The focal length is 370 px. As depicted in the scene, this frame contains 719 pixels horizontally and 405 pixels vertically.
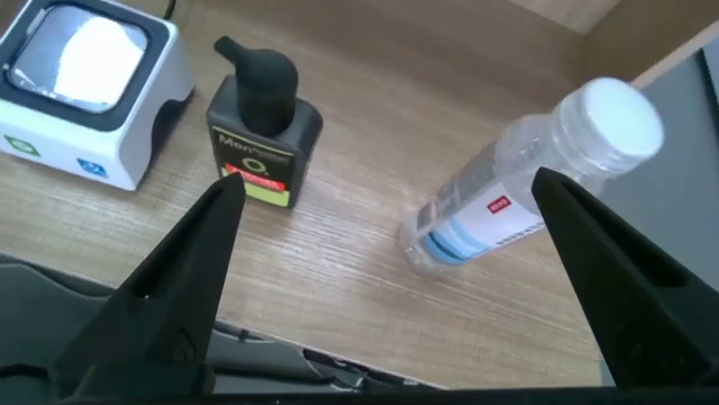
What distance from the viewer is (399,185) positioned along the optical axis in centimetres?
35.0

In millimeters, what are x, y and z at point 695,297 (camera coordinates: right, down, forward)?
(67, 19, 71)

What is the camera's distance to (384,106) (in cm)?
37.9

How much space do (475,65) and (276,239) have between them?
1.012ft

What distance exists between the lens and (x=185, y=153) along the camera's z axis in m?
0.308

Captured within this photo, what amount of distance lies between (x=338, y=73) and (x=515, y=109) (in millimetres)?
208

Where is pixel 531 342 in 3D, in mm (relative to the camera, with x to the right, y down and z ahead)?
(156, 129, 327)

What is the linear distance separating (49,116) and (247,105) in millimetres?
139

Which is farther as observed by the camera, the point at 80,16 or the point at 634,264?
the point at 80,16

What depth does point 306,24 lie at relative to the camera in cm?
39.0

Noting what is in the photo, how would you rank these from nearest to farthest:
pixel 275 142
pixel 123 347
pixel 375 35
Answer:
pixel 123 347, pixel 275 142, pixel 375 35

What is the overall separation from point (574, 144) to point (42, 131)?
30.7cm

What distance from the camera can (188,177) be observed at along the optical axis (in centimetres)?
30.2

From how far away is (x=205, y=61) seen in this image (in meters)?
0.343

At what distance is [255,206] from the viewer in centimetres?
30.7

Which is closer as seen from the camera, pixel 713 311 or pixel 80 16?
pixel 713 311

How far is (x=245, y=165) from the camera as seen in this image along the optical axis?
0.840 ft

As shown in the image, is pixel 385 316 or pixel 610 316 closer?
pixel 610 316

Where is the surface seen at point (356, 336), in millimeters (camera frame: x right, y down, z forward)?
(-1, 110, 291)

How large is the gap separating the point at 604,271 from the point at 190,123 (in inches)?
12.67

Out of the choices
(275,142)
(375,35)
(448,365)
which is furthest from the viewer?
(375,35)

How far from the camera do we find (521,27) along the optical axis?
18.76 inches

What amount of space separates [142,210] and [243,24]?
21.2 cm
